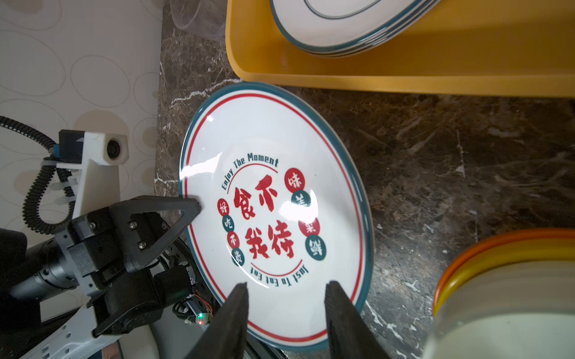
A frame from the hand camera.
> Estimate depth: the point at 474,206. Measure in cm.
Its depth is about 15.4 cm.
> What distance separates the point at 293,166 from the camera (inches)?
Close to 5.7 in.
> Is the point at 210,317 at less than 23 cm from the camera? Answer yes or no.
no
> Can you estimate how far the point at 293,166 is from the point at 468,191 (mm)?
Just about 136 mm.
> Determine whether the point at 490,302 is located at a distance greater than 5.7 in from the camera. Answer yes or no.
no
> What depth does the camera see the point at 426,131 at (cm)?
I'd say 17.0 cm.
